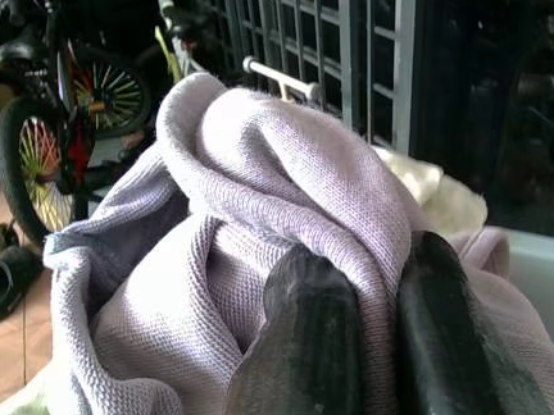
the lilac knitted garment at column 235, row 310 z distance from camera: 10.2 centimeters
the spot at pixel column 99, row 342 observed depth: 10.8 centimeters
